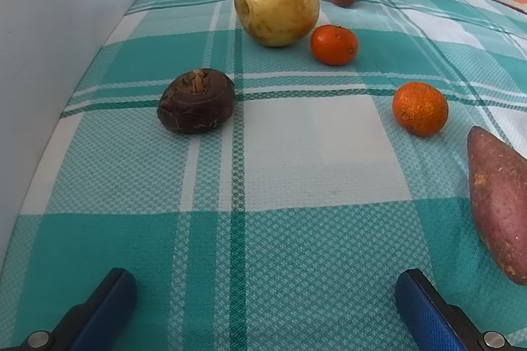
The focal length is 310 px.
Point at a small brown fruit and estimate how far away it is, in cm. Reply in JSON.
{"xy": [197, 101], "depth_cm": 15.0}
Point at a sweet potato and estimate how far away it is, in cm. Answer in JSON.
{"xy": [510, 202], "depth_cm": 9.4}
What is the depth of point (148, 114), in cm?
17.2
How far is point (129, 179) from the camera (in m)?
0.143
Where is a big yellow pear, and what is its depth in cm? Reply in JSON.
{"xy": [276, 3], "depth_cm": 18.0}
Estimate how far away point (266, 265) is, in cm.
11.6
